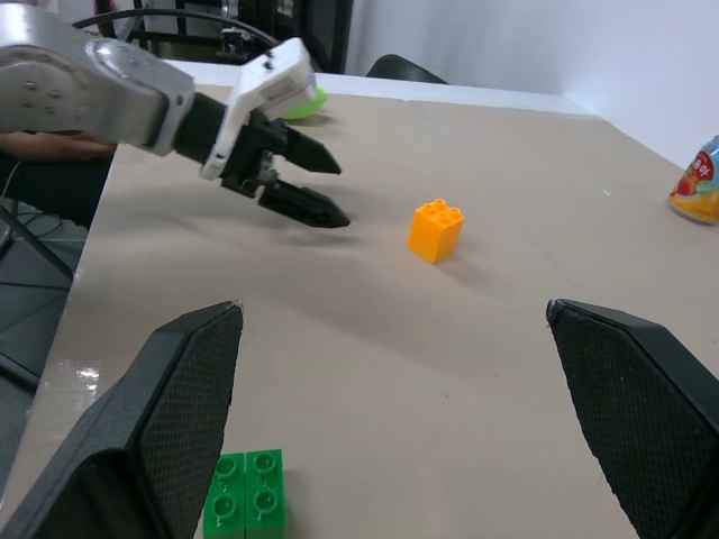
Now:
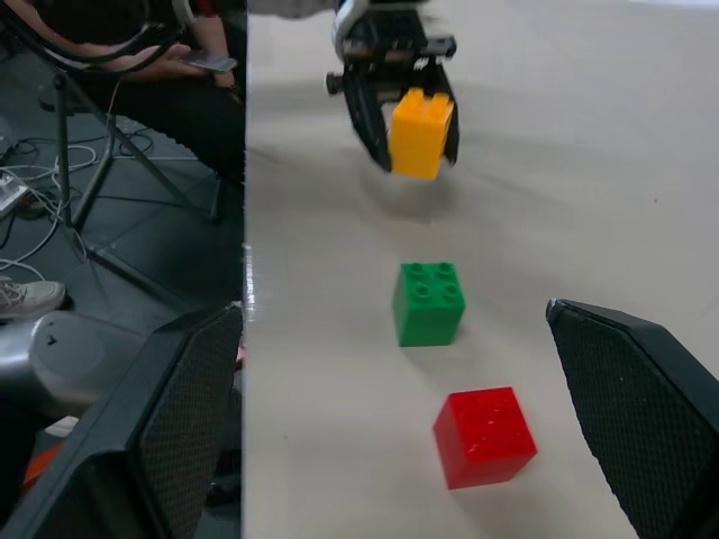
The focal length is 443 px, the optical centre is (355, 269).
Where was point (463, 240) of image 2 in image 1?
[324, 389]
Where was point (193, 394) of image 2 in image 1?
on the gripper
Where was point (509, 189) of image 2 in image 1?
[387, 315]
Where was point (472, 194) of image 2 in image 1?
[343, 324]
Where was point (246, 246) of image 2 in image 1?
[36, 411]
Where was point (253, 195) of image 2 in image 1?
[67, 334]
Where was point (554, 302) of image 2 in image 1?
on the gripper
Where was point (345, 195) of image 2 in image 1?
hidden
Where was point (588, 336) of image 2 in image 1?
on the gripper
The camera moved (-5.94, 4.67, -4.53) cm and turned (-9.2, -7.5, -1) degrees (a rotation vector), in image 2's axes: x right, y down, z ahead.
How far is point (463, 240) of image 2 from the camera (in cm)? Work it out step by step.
In image 1: (324, 389)
Lens distortion: small
Corrected for the turn = (324, 389) rotated by (9.2, 7.5, 1) degrees = (381, 315)
Parallax in x = 381 - 463 = -82 px
Pixels from centre = 381 - 355 = 26 px
Depth = (focal length × move right - pixels from centre × move ahead) / parallax = (443 × (-5.94) - 26 × (-4.53)) / (-82) = (-2631.42 - (-117.78)) / (-82) = -2513.64 / (-82) = 30.7 cm
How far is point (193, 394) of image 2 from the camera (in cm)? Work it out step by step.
In image 1: it moves with the camera, so can't triangulate
Depth by eye ≈ 7.1 cm
